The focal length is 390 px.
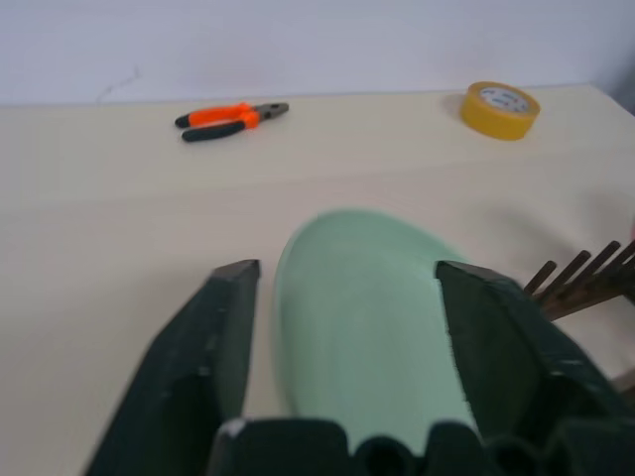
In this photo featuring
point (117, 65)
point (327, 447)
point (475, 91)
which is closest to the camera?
point (327, 447)

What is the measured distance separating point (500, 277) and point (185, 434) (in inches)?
2.73

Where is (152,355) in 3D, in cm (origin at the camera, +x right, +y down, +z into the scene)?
(-3.0, 2.1, 7.1)

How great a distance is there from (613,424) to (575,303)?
0.372 m

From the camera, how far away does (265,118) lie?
0.526 metres

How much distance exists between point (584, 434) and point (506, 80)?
31.00 inches

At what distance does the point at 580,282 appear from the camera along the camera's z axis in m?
0.362

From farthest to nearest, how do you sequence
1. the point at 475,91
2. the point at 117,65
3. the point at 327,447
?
the point at 475,91
the point at 117,65
the point at 327,447

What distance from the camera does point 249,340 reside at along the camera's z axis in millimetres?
92

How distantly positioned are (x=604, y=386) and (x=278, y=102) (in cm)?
55.9

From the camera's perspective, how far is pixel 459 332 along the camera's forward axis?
91 mm

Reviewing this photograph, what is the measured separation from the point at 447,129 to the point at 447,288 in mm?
546

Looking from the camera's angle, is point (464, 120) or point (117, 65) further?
point (464, 120)

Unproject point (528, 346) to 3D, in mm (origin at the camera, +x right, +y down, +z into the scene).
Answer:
(37, 19, 68)

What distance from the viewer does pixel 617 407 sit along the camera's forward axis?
0.211ft

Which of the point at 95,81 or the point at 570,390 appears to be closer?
the point at 570,390

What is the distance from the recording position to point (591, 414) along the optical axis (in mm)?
66

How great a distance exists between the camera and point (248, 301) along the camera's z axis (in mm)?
91

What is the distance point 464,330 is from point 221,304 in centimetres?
5.4

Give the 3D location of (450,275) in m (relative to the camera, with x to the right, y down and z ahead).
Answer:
(0.034, 0.009, 0.099)

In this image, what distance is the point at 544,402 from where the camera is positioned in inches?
2.73

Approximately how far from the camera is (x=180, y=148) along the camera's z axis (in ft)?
1.549
